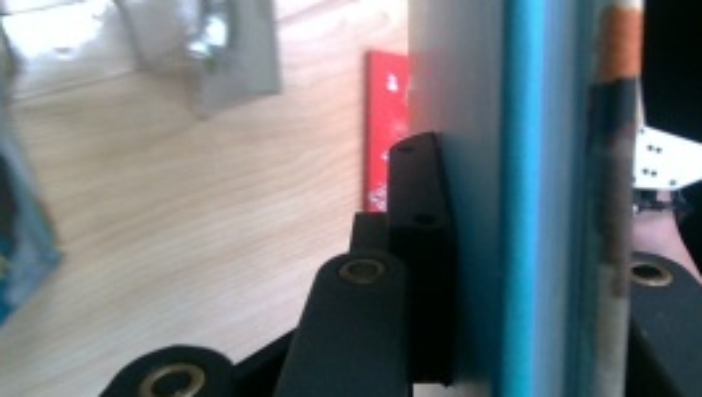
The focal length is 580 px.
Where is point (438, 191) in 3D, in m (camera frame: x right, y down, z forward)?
(0.015, -0.001, 0.095)

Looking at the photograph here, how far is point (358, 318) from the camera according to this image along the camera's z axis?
0.07 m

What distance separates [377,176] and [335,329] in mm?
404

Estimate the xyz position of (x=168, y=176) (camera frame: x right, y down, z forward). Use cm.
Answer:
(-11.8, -1.5, 38.8)

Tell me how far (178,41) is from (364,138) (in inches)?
6.25

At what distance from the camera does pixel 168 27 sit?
15.08 inches

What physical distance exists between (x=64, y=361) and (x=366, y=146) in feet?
0.83

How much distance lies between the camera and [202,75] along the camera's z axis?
1.300 feet

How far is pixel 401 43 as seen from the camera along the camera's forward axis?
486mm

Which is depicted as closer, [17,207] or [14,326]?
[17,207]

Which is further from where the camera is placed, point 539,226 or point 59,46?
point 59,46

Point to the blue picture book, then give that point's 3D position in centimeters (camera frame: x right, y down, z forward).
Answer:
(525,56), at (1.7, -1.4, 5.4)

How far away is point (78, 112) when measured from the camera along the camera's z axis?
1.176 feet

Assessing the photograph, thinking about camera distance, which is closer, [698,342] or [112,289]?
[698,342]

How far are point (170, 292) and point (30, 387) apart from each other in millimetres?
90

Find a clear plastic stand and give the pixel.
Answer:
(152, 3)

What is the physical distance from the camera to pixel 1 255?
0.28 meters

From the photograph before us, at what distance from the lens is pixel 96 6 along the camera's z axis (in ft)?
1.18

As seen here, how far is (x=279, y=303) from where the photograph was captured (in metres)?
0.44
